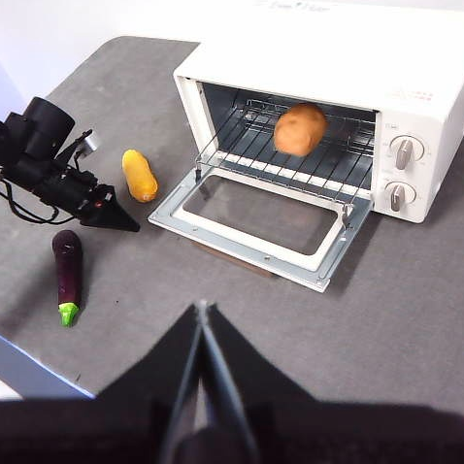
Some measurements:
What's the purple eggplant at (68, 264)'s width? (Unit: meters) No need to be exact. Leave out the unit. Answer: 0.04
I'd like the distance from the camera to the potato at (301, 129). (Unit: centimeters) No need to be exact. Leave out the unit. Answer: 59
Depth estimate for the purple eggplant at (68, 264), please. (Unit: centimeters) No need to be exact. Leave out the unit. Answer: 67
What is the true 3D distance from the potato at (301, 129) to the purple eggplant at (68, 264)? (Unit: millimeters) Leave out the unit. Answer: 397
